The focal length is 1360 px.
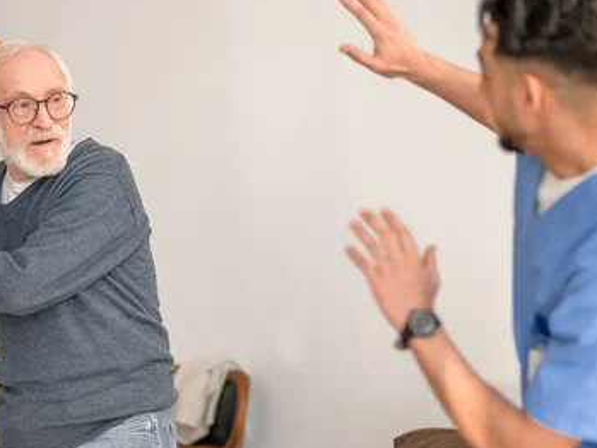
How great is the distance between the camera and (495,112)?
1544 millimetres

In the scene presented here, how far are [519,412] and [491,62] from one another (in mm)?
388

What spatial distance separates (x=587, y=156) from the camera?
153cm

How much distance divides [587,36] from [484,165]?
1872 mm

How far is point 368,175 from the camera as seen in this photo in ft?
11.5

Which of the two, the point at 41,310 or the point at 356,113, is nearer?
the point at 41,310

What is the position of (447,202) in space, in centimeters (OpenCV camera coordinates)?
(37, -5, 338)

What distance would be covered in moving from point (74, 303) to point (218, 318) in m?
1.48

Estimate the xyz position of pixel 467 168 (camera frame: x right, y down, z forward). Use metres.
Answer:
(0.42, -0.14, 3.35)

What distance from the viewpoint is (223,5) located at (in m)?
3.72

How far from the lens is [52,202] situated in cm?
233

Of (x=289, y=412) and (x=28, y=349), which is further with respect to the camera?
(x=289, y=412)

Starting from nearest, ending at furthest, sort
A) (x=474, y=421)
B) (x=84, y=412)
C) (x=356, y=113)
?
1. (x=474, y=421)
2. (x=84, y=412)
3. (x=356, y=113)

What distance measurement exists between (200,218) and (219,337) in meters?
0.34

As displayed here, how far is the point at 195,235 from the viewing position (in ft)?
12.4

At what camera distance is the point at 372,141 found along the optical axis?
137 inches

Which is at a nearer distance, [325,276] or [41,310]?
[41,310]

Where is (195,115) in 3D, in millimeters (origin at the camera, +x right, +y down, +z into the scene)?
(-285, -302, 3768)

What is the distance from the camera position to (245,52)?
3.68 m

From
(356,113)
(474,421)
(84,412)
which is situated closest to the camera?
(474,421)

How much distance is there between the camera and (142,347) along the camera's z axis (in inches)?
91.2

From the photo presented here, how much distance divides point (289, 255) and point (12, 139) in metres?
1.36

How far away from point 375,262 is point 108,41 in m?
2.53
